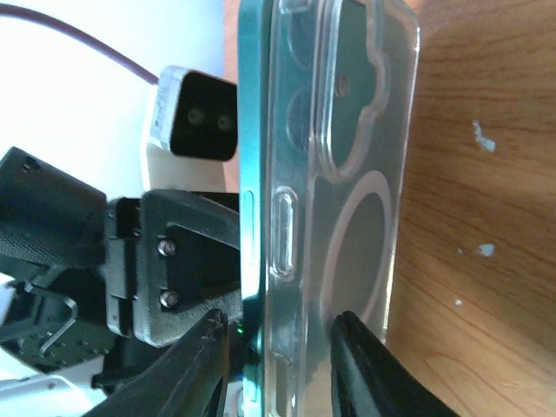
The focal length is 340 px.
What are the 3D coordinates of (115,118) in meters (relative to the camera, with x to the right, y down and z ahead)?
(-0.260, -0.142, 0.543)

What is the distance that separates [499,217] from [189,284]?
0.115 metres

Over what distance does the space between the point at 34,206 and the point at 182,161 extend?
0.089 m

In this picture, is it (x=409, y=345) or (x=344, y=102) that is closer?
(x=344, y=102)

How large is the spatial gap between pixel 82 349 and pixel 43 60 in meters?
0.448

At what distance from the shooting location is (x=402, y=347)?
136 mm

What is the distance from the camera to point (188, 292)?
144 mm

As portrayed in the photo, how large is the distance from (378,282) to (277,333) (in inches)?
1.95

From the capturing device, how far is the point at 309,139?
77 mm

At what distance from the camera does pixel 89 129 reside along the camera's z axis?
1.764 ft

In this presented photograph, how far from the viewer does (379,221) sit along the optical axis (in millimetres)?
114

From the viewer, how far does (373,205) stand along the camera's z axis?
0.108 meters

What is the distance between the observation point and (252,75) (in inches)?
3.04

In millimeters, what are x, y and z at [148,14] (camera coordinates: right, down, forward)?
(-196, -291, 508)

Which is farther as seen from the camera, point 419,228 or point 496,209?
point 419,228

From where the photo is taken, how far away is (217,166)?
0.186m
